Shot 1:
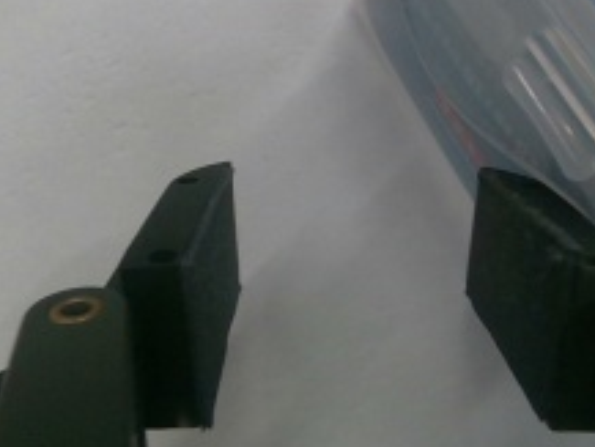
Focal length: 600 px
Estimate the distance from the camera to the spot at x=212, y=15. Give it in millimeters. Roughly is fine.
~150 millimeters

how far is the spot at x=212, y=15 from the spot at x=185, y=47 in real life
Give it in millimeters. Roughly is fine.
~12 millimeters

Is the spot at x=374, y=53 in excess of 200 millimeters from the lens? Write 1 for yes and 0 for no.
0

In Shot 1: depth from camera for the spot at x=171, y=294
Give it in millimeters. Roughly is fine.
~76 millimeters

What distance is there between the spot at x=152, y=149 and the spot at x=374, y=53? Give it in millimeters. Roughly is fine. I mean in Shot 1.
~58 millimeters

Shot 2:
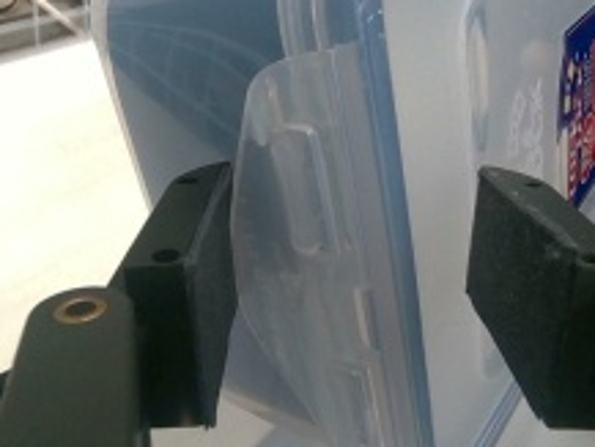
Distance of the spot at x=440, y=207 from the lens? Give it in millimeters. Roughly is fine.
~132 millimeters

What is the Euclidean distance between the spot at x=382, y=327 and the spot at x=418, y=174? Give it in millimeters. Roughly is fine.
~32 millimeters

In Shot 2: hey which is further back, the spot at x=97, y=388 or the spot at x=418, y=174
The spot at x=418, y=174

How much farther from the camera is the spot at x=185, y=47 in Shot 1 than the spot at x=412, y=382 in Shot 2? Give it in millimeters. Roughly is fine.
26 millimeters

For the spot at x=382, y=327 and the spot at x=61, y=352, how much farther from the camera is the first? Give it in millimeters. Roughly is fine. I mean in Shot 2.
~47 millimeters

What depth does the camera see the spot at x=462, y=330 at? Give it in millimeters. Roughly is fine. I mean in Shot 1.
~118 millimeters

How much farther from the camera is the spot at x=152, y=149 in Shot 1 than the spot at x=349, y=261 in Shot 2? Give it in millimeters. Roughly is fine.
24 millimeters

